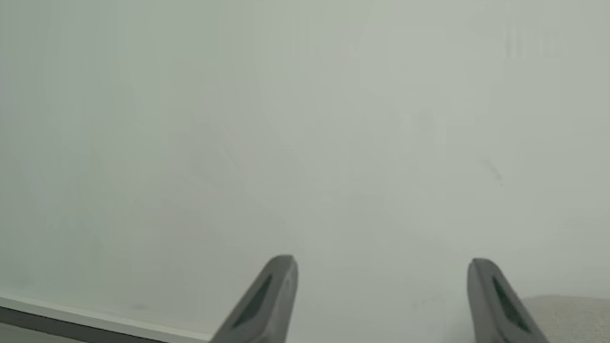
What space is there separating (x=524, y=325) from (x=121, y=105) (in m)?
0.714

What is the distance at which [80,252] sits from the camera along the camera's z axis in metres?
0.812

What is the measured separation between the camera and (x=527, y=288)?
1.910 feet

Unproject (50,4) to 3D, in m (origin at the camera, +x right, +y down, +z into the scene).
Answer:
(-0.348, -0.228, 0.703)

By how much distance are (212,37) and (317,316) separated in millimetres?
440

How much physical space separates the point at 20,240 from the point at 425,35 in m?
0.769

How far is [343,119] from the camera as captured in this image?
2.008ft

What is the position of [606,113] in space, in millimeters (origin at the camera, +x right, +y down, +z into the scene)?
(375, -78, 501)

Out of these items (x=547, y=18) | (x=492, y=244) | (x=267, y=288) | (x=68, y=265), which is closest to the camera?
(x=267, y=288)

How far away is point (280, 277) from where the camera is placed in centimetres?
9.9

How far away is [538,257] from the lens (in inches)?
22.36

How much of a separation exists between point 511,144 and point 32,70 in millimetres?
702

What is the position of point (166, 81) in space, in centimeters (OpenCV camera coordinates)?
(-19.0, -12.3, 67.9)

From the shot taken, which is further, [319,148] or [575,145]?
[319,148]

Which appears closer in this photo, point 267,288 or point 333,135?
point 267,288

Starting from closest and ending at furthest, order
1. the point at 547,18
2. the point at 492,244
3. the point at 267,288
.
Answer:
the point at 267,288, the point at 547,18, the point at 492,244

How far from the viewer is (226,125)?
66.7 centimetres

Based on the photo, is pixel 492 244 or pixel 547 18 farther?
pixel 492 244

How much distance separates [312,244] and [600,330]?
42.0 cm

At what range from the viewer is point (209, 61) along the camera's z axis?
2.137 ft

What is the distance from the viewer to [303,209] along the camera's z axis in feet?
2.180

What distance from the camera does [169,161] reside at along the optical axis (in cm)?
71.0

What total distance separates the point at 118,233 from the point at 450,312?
1.835 feet
